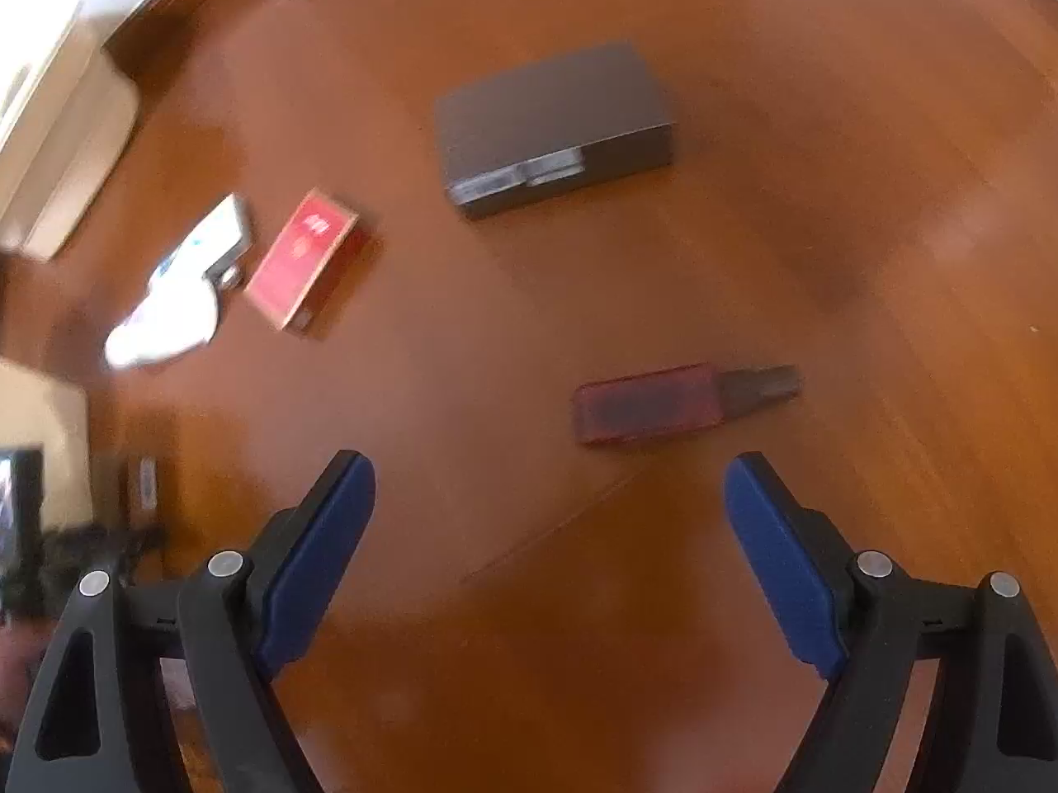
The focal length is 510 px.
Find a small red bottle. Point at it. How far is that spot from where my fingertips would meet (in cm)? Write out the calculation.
Where the fingertips would meet: at (553, 464), depth: about 12.9 cm
Small red bottle: at (677, 401), depth: about 23.5 cm
Ahead = object depth - fingertip depth = 23.5 - 12.9 = 10.6 cm
Right of the fingertips: about 6.0 cm
Down from the fingertips: about 0.0 cm
Straight-line distance = sqrt(ahead^2 + right^2 + down^2) = sqrt(10.6^2 + 6.0^2 + 0.0^2) = 12.2 cm
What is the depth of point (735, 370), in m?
0.251
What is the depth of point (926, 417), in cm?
22.2
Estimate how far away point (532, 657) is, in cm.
22.8
